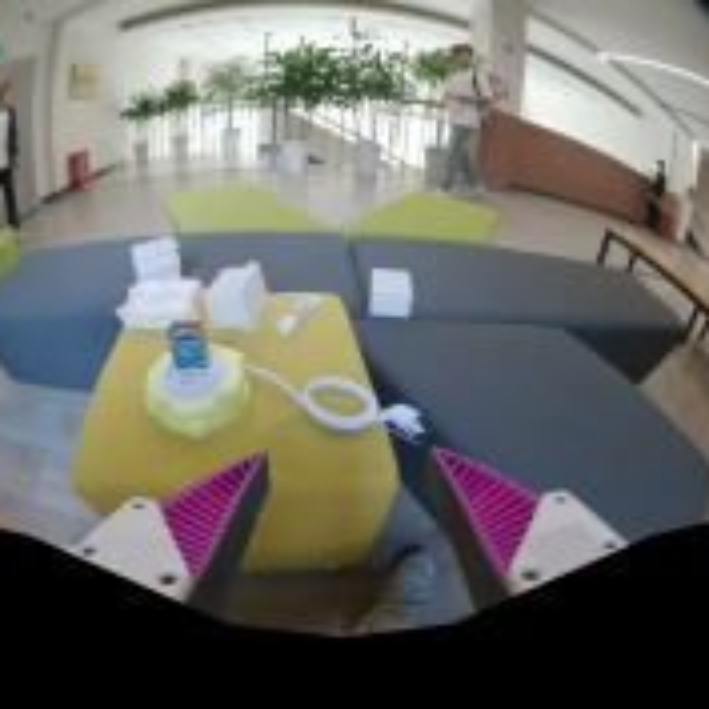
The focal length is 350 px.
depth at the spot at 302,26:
396.7 centimetres
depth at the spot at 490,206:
345.8 centimetres
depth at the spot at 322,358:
52.4 centimetres
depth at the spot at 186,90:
398.8 centimetres
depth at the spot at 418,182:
397.4 centimetres
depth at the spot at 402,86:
315.5 centimetres
